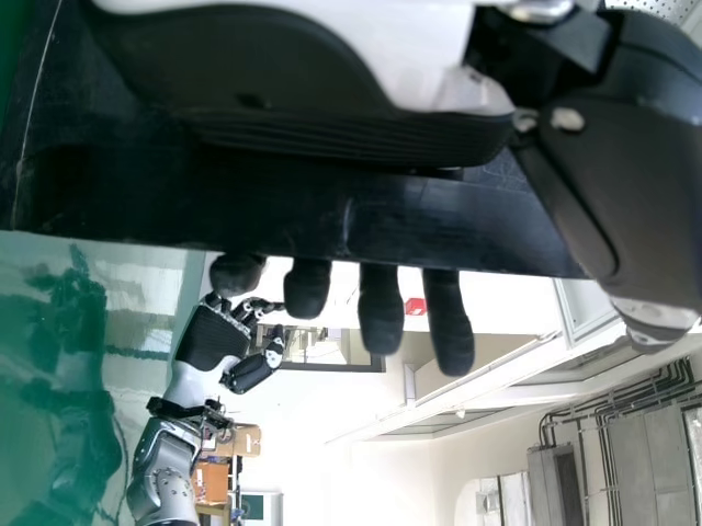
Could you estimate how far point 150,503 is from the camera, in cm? The camera is 28.9 cm from point 150,503.
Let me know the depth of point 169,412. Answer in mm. 381 mm or so.
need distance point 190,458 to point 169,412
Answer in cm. Around 5.0 cm, point to point.
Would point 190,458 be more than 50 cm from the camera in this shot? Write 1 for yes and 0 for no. 0
